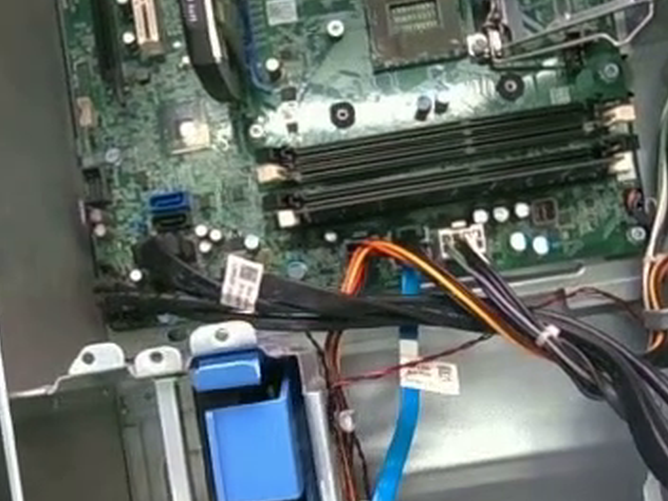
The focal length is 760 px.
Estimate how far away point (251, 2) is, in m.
0.339
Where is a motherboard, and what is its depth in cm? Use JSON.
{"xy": [321, 61], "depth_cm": 33.8}
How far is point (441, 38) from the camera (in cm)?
33.4
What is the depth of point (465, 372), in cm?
35.2
